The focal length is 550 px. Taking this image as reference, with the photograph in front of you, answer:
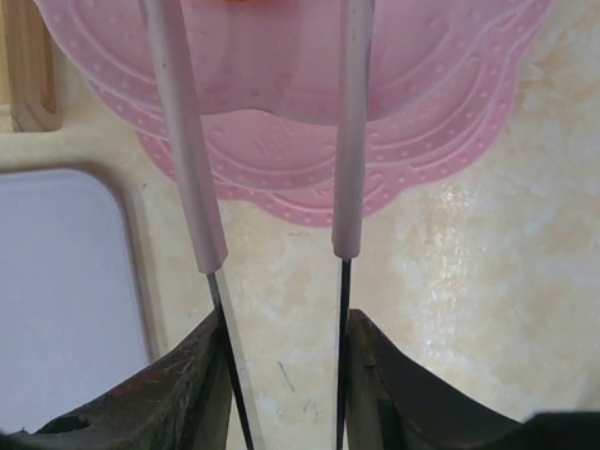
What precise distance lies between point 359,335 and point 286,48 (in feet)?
0.220

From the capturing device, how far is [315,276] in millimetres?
357

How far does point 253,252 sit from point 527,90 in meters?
0.196

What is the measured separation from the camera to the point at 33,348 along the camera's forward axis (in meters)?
0.380

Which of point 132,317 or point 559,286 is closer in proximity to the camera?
point 559,286

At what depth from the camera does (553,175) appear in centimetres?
33.5

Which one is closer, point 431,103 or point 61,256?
point 431,103

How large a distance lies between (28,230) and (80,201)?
0.042 meters

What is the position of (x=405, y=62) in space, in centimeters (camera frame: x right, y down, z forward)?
(2.3, -3.6, 12.2)

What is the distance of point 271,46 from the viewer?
4.99 inches

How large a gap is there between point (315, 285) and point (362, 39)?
25.3 centimetres

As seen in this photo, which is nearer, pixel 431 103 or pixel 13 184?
pixel 431 103

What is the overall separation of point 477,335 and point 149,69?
0.299 m

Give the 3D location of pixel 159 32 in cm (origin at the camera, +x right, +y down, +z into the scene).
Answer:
(-2.8, -3.8, 11.0)

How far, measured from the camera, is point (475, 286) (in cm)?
35.2

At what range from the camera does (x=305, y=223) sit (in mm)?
330

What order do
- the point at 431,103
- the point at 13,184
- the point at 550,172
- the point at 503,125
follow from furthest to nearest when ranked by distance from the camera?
1. the point at 13,184
2. the point at 550,172
3. the point at 503,125
4. the point at 431,103

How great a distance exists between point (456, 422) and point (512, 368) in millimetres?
321

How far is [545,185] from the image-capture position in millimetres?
336

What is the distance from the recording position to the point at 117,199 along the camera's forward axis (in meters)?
0.351

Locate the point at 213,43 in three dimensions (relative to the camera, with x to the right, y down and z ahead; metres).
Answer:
(-0.020, -0.042, 0.127)

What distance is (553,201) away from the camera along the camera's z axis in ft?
1.108

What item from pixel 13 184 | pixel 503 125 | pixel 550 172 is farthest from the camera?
pixel 13 184
